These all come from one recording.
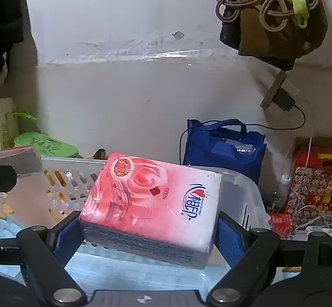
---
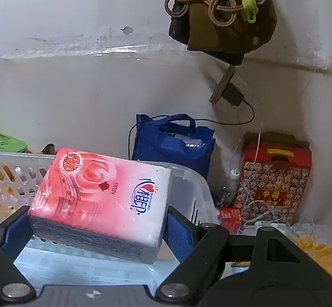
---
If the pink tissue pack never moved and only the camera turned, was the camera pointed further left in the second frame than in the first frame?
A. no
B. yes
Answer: A
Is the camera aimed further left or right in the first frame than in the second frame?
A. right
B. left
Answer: B
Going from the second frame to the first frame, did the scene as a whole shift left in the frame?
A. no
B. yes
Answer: A
